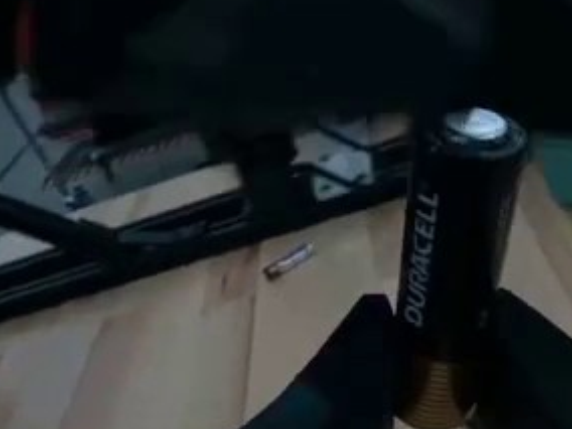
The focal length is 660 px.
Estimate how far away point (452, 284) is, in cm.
8.5
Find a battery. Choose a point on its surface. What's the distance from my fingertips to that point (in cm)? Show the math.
Where the fingertips would meet: pixel (419, 316), depth ≈ 10.9 cm
Battery: pixel (450, 274), depth ≈ 8.4 cm
Ahead = object depth - fingertip depth = 8.4 - 10.9 = -2.5 cm
Right of the fingertips ≈ 0.2 cm
Down from the fingertips ≈ -1.0 cm
Straight-line distance = √(ahead² + right² + down²) = √((-2.5)² + 0.2² + (-1.0)²) = 2.7 cm
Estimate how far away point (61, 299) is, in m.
0.571
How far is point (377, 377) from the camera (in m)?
0.076
